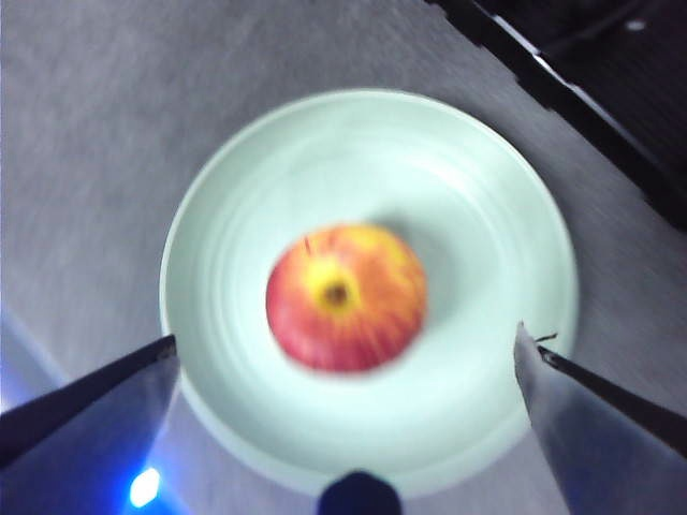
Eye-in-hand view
Quick one: in the image, is the apple down or up from the pale green dish near x=397, y=160?

down

Relative to the gripper, is the pale green dish near x=397, y=160 positioned on the left or the right in this image?

right

Quick check: if the gripper pushes 310 mm straight ahead, do the fingertips go beyond the pale green dish near x=397, y=160? Write 1 for yes and 0 for no.

1

